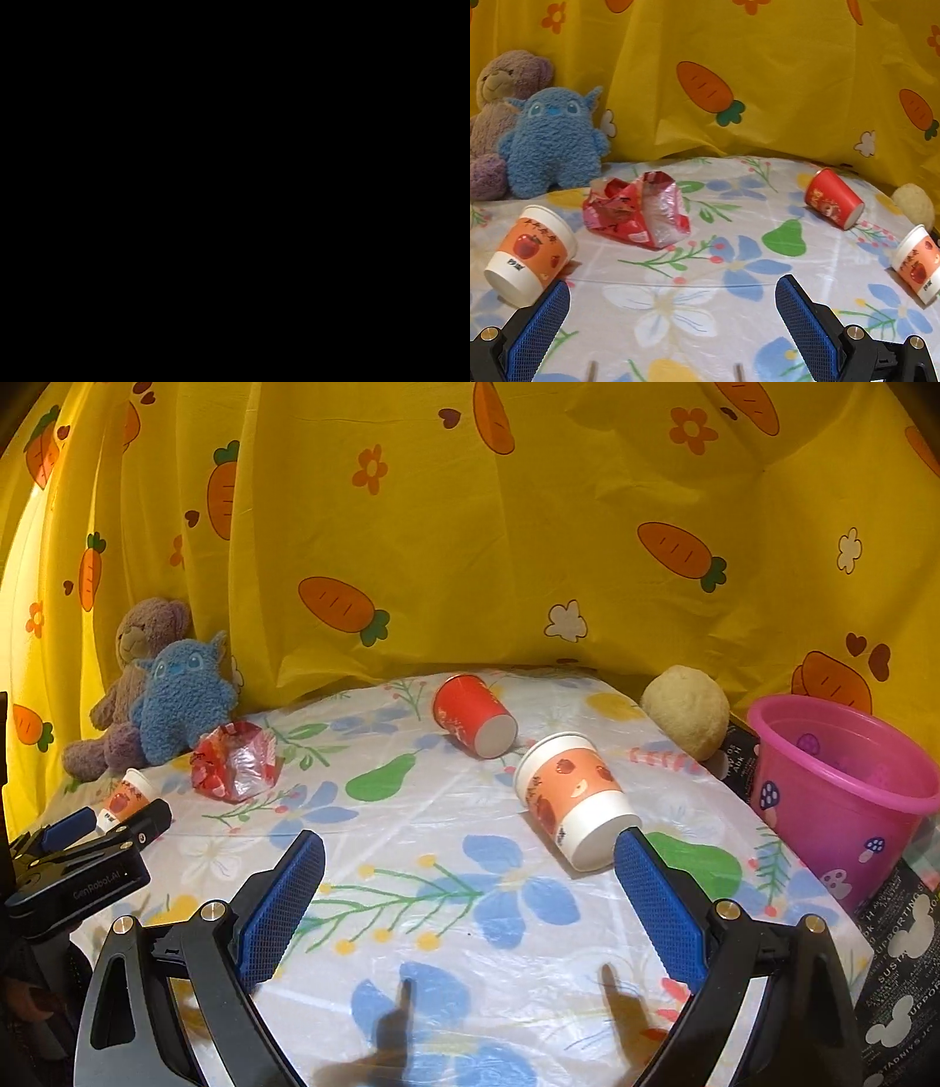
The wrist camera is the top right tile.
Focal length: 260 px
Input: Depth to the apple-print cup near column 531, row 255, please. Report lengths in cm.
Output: 17.3 cm
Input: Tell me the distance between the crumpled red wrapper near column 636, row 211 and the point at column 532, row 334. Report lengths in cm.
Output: 22.0 cm
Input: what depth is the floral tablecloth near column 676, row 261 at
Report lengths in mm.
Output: 266 mm
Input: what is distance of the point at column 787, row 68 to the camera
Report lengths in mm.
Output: 431 mm
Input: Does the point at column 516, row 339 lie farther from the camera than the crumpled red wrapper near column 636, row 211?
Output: no
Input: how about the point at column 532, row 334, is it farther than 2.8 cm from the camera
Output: yes
